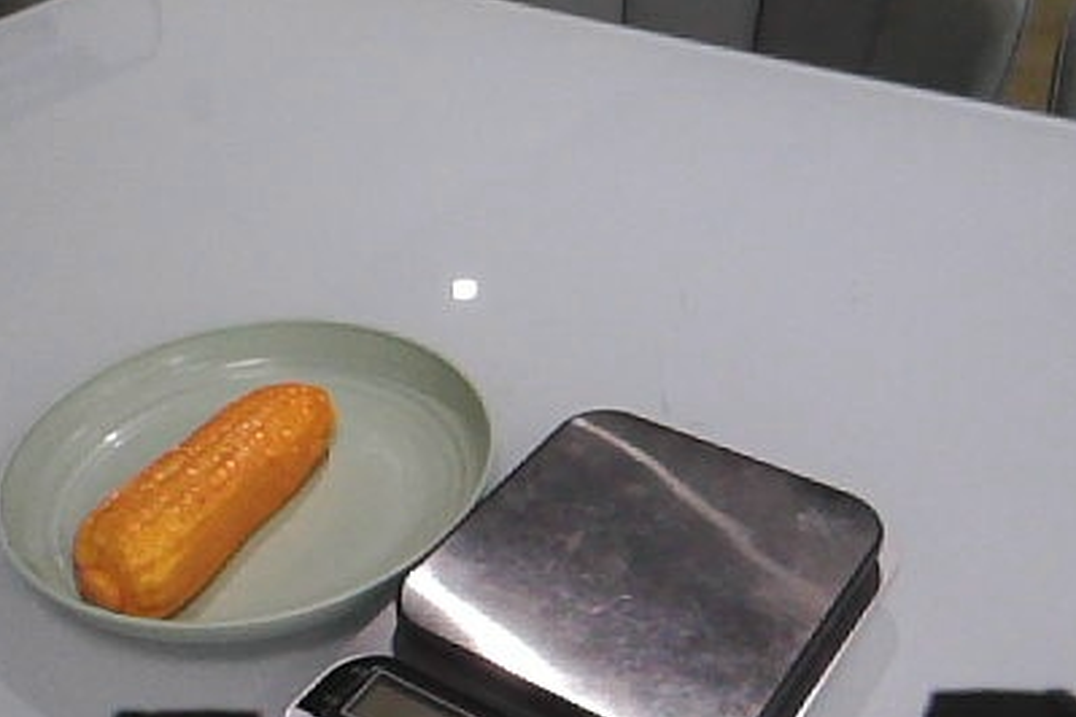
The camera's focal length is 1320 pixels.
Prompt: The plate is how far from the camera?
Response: 55.3cm

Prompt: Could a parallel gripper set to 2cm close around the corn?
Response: no

